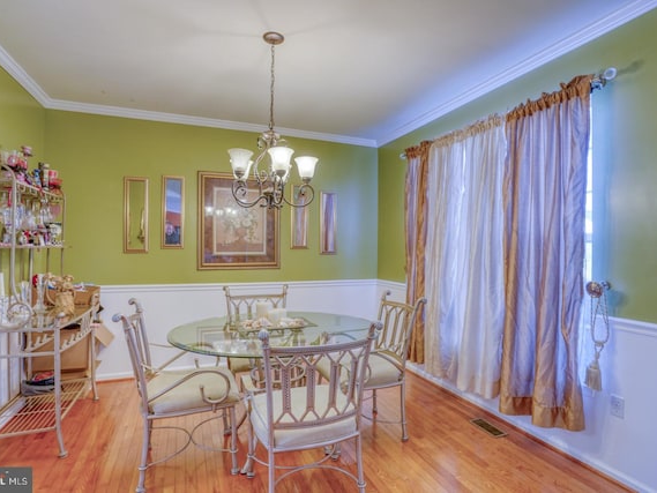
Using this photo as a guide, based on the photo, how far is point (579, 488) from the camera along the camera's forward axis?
202 centimetres

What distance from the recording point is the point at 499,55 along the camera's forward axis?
2.59 metres

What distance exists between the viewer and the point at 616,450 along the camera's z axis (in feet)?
6.85

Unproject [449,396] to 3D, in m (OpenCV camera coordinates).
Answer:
(1.05, 1.31, 3.24)

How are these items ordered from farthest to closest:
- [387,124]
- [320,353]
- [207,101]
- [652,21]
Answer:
[387,124]
[207,101]
[652,21]
[320,353]

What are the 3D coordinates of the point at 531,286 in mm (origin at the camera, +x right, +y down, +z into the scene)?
(1332, 266, 2454)

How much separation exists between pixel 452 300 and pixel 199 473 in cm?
229

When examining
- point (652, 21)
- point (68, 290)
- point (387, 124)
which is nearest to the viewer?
point (652, 21)

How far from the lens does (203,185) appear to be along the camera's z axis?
383 centimetres

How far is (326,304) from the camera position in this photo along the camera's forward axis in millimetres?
4363

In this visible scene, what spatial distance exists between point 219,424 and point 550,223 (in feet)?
8.62

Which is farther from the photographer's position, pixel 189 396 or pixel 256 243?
pixel 256 243

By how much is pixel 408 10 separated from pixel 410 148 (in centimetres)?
173

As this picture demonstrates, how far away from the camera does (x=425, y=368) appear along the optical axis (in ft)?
11.3

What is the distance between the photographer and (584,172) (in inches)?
85.1

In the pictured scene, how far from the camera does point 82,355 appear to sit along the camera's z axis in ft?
10.1

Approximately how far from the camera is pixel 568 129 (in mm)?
2227

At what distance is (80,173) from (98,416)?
7.11 feet

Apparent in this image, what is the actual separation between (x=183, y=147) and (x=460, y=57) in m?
2.70

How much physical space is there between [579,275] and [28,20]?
11.7ft

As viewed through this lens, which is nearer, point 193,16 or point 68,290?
point 193,16

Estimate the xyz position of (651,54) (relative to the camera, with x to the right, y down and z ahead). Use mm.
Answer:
(1688, -1001, 1965)
